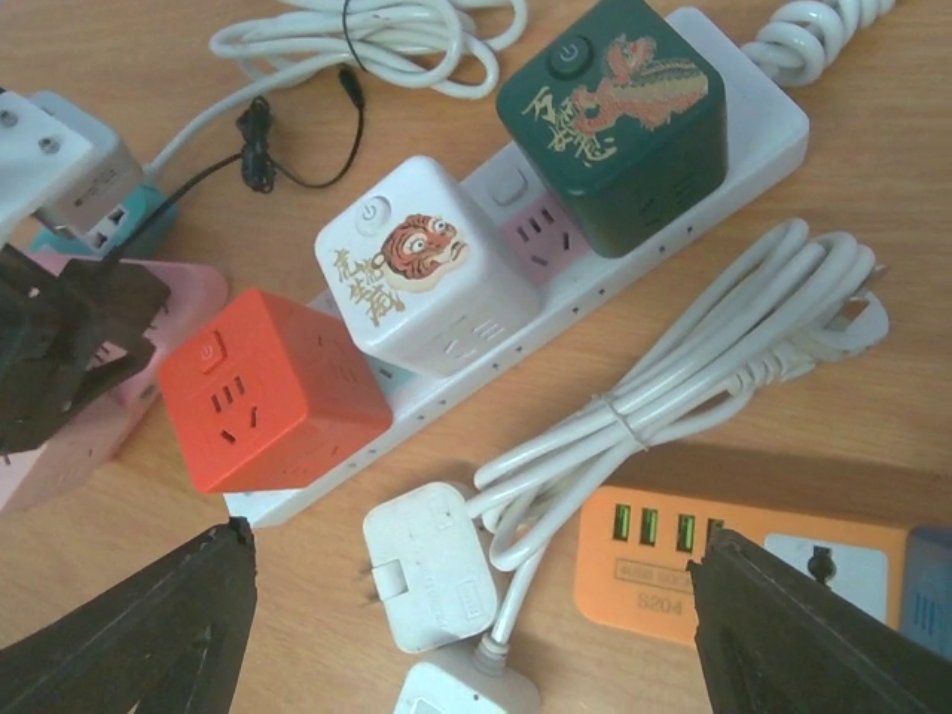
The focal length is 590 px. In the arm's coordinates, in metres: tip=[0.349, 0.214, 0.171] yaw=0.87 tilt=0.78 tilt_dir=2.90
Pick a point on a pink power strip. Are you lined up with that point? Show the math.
Pink power strip: at (40, 475)
Spot straight below the gripper: (619, 523)
Offset right in the image ≈ -0.273 m
Offset up in the image ≈ 0.018 m
Image right, in the arm's axes = (cos(yaw), sin(yaw)) = (cos(0.87), sin(0.87)) = (0.645, 0.764)
Image up, in the arm's axes = (-sin(yaw), cos(yaw)) = (-0.764, 0.645)
Move = offset right * image right + offset up * image up = -0.273 * (0.645, 0.764) + 0.018 * (-0.764, 0.645) = (-0.190, -0.197) m
Goal = tip + move = (0.349, 0.214) + (-0.190, -0.197) = (0.159, 0.017) m
Length of the move = sqrt((-0.190)^2 + (-0.197)^2) = 0.274 m
Lined up (within 0.02 m)? 0.274 >= 0.02, so no
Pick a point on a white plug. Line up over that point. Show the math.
White plug: at (438, 583)
Spot straight below the gripper: (619, 523)
Offset right in the image ≈ -0.080 m
Offset up in the image ≈ -0.027 m
Image right, in the arm's axes = (cos(yaw), sin(yaw)) = (cos(0.87), sin(0.87)) = (0.645, 0.764)
Image up, in the arm's axes = (-sin(yaw), cos(yaw)) = (-0.764, 0.645)
Move = offset right * image right + offset up * image up = -0.080 * (0.645, 0.764) + (-0.027) * (-0.764, 0.645) = (-0.031, -0.079) m
Goal = tip + move = (0.349, 0.214) + (-0.031, -0.079) = (0.318, 0.135) m
Length of the move = sqrt((-0.031)^2 + (-0.079)^2) = 0.085 m
Lined up before the move (within 0.02 m)? 0.085 >= 0.02, so no
